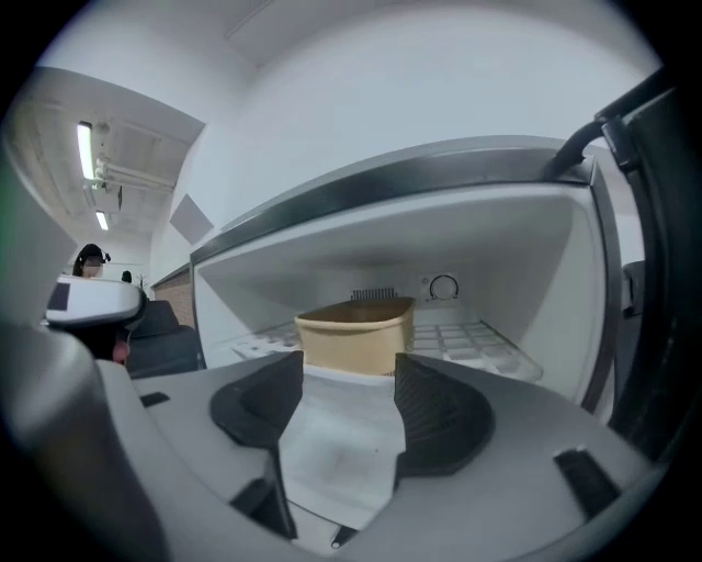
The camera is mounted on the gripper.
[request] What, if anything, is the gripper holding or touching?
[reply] The gripper appears to be holding a tan, open-topped container between its dark fingers.
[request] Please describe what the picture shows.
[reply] The picture shows a wide-angle view of a gripper with dark fingers at a tan container in front of an open, white-lined compartment, with a room and a person in the background at the left.
[request] what depth is the dial near (x=443, y=287) at
Round it.
[reply] 24 cm
[request] Along the viewing direction, how far away is the container near (x=357, y=327)? Round it.
[reply] 13 cm
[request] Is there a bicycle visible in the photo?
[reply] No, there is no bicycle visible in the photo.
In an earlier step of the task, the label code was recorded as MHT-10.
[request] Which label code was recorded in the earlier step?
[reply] The label code recorded in the earlier step was MHT-10.
